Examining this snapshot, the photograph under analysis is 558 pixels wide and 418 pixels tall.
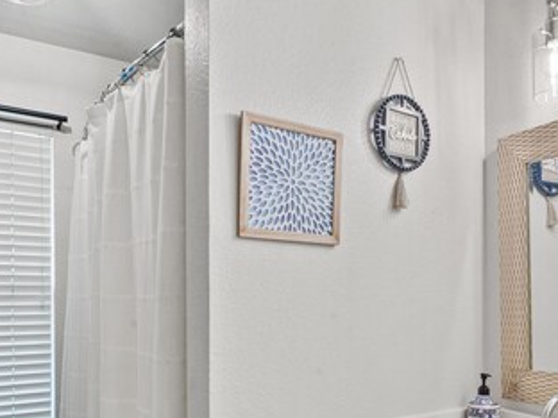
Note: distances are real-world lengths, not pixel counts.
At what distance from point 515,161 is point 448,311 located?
1.60ft

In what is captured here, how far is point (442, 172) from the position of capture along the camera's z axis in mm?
1603

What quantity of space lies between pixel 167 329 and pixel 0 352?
1.28 m

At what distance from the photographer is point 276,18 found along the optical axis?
53.5 inches

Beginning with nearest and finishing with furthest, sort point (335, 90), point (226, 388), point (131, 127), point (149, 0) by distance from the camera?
point (226, 388)
point (335, 90)
point (131, 127)
point (149, 0)

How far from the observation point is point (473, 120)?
1695 millimetres

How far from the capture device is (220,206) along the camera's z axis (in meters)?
1.24

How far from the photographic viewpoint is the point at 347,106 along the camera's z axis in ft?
4.76

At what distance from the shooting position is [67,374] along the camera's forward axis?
216 cm

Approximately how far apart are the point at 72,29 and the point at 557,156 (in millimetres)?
1992

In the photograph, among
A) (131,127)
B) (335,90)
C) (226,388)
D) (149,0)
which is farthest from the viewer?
(149,0)

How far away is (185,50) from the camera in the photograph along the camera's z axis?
1.43 metres

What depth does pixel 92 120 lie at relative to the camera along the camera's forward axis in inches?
83.5

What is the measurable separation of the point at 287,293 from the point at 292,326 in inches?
3.1

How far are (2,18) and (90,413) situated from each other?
1.62 metres

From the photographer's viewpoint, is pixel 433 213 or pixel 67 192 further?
pixel 67 192

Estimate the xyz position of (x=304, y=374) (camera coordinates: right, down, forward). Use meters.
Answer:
(0.07, 0.41, 1.28)

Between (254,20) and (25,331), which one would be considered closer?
(254,20)

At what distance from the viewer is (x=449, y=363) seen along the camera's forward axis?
1.53m

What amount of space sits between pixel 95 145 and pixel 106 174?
243 millimetres

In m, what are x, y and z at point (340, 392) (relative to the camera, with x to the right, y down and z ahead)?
(0.16, 0.47, 1.33)

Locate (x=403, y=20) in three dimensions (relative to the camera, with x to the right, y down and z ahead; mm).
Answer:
(354, -520, 1574)
